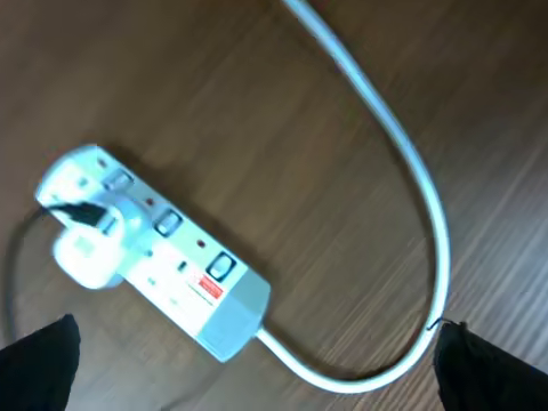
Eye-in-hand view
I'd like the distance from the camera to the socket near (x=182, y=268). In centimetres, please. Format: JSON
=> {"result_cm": 27.5}
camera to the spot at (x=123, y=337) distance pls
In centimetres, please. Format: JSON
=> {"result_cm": 29.4}
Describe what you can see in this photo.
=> A white power strip lies on a brown wood-look surface, with a white plug in it and a dark cord running off to the left. Its thick white cable curves around to the right and up out of view. Two dark gripper tips show at the lower corners.
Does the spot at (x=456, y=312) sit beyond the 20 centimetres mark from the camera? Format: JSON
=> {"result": true}
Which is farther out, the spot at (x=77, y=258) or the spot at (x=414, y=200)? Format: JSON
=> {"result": "spot at (x=414, y=200)"}
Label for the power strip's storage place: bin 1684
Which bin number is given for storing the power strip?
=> Bin 1684
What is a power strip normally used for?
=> Powering several devices from one outlet.
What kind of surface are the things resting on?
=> They are resting on a brown surface with a wood grain look.
